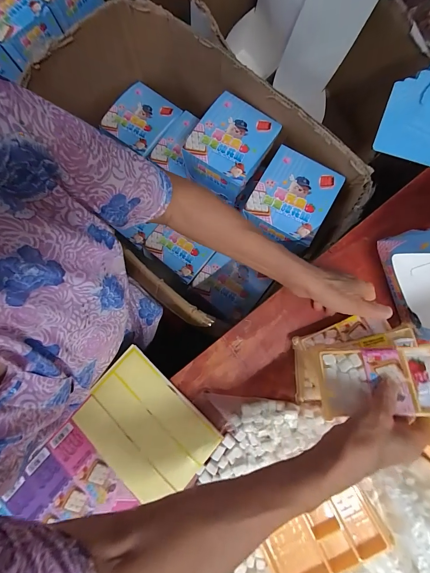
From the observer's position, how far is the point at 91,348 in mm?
327

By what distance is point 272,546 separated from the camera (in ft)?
1.188

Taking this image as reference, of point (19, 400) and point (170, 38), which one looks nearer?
point (19, 400)

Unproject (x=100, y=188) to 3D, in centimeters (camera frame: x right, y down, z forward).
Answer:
(-10.1, -8.8, 24.0)

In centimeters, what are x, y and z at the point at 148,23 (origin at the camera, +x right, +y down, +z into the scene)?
(-13.5, -54.0, 51.1)

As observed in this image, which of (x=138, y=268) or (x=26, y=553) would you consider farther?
(x=138, y=268)

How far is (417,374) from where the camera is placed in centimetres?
31.3

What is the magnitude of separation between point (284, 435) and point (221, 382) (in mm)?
104

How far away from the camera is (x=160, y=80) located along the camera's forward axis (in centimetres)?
65.0

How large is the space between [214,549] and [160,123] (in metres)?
0.771

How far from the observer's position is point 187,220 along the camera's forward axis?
0.342m

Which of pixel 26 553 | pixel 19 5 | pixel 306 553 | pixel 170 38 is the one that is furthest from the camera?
pixel 19 5

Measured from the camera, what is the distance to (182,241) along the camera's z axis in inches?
25.25

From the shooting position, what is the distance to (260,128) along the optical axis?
530mm

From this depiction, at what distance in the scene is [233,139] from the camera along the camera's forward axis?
20.88 inches

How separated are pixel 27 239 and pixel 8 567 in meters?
0.212

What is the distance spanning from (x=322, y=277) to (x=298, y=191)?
27.2 centimetres

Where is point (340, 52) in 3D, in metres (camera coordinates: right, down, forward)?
(0.349, -0.649, 0.688)

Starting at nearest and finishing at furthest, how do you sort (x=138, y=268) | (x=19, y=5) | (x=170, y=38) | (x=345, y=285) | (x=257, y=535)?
(x=257, y=535), (x=345, y=285), (x=138, y=268), (x=170, y=38), (x=19, y=5)

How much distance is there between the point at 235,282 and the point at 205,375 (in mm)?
271

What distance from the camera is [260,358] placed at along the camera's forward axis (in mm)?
410

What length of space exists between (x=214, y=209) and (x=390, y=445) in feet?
0.969

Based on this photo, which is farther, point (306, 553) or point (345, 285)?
point (306, 553)
